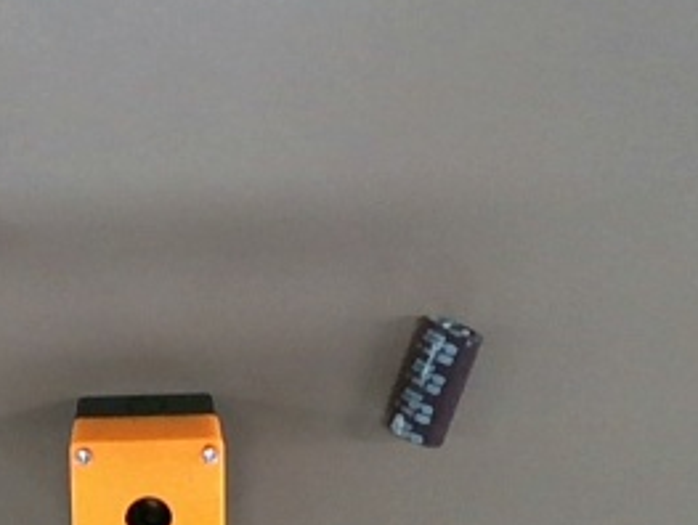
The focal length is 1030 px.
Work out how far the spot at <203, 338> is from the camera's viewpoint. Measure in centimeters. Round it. 53 centimeters
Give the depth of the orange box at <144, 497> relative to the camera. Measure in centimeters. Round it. 48 centimeters
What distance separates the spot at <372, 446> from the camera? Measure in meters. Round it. 0.56 meters
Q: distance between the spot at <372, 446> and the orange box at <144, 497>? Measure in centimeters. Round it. 14 centimeters
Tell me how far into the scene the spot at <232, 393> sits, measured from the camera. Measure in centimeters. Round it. 54 centimeters
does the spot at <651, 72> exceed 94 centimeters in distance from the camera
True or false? False
